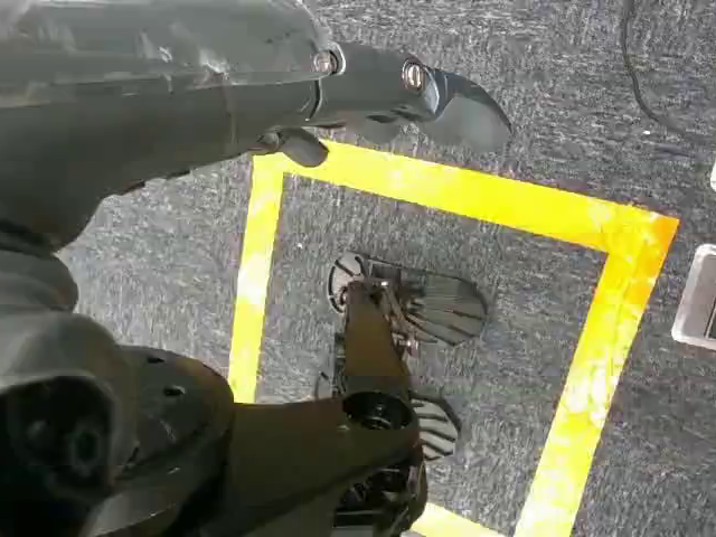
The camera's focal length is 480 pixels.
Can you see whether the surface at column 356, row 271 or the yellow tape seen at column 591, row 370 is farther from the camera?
the surface at column 356, row 271
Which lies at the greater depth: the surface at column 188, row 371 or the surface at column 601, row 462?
the surface at column 601, row 462
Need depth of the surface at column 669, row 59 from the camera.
approximately 0.485 meters
